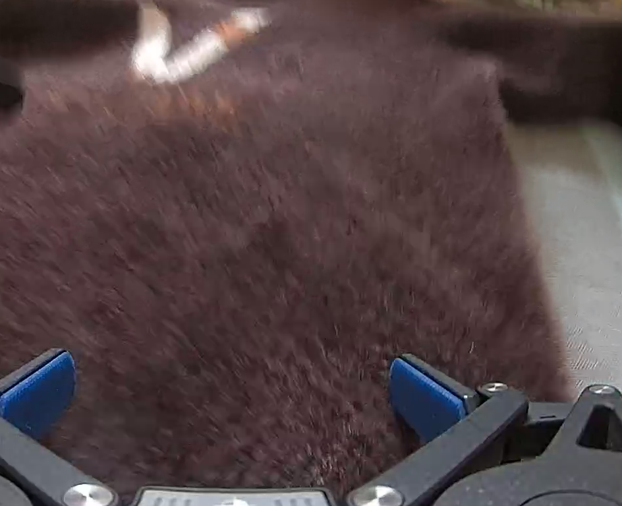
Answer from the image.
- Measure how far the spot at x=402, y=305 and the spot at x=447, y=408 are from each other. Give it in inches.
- I get 2.8 inches.
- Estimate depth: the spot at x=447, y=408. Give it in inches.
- The depth is 4.0 inches.
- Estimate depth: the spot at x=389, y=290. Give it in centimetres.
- Around 17.6 centimetres.
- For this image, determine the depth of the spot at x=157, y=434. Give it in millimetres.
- The camera is 137 millimetres from the spot at x=157, y=434.
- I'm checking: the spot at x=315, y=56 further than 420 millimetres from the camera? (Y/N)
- N
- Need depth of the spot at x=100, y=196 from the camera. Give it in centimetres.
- 20.5 centimetres from the camera.
